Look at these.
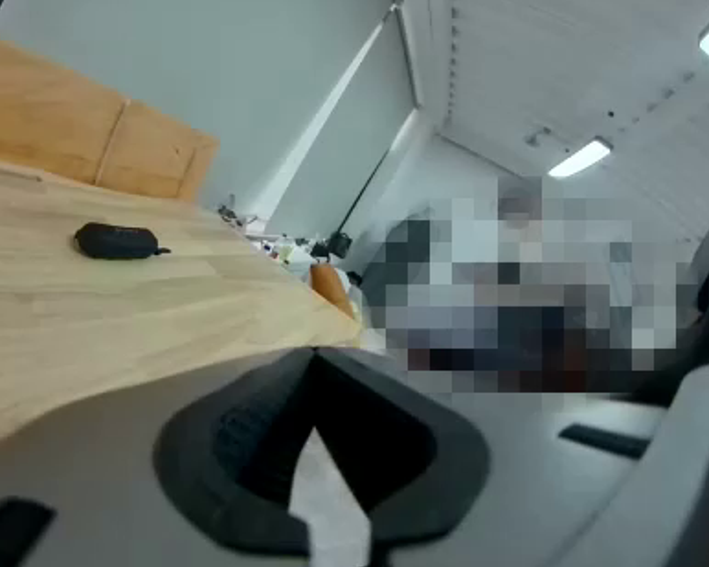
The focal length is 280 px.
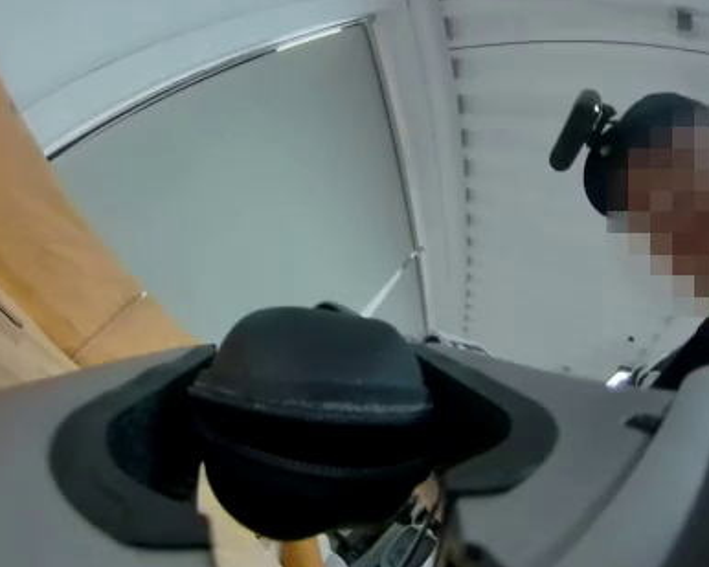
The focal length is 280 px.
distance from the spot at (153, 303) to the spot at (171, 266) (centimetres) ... 22.8
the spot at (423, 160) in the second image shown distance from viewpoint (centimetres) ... 168.9
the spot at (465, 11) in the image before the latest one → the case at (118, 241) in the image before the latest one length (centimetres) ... 264.8
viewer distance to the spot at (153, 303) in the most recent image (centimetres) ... 64.6
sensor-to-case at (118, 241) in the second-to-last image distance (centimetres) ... 37.6
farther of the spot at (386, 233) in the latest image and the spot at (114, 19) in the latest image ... spot at (386, 233) in the latest image
